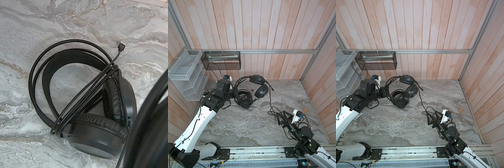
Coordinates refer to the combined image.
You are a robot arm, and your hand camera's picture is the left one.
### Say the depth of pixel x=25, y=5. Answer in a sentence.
It's about 495 millimeters away.

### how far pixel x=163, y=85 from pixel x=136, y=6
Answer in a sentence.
That's roughly 530 millimeters.

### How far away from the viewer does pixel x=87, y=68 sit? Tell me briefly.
Approximately 474 millimeters.

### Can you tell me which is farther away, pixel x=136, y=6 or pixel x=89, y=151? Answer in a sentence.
I think pixel x=136, y=6.

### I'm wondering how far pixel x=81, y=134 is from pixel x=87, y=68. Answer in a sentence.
That's roughly 171 millimeters.

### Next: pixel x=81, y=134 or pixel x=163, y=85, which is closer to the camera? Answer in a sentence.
That's pixel x=163, y=85.

